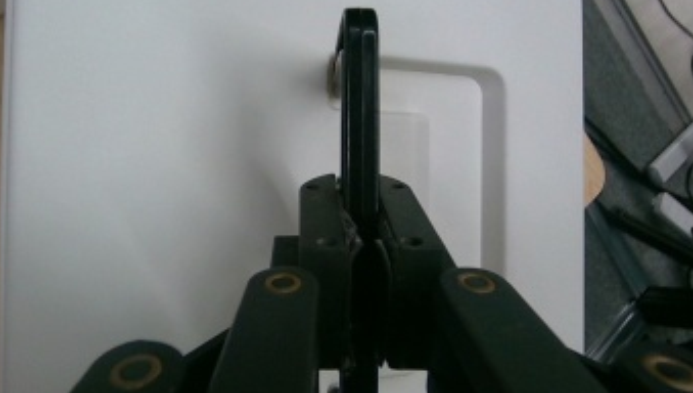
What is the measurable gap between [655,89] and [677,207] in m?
0.416

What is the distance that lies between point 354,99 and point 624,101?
5.673 feet

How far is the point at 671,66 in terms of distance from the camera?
1656 mm

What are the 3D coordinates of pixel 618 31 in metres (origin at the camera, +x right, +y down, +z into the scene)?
(0.923, -0.562, 1.561)

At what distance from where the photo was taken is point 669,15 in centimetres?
169.3

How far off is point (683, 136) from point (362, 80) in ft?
6.245

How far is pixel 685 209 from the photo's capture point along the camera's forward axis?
5.066 feet

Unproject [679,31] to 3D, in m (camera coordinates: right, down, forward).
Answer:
(1.221, -0.607, 1.703)

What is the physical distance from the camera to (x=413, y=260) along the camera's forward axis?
0.259ft

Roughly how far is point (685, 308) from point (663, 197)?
0.375m

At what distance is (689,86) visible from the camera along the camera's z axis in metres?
1.684

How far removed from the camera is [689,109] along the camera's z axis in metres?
1.666

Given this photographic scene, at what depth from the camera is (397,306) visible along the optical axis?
7.9 centimetres

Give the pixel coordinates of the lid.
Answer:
(178, 146)

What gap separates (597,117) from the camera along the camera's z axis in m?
1.461
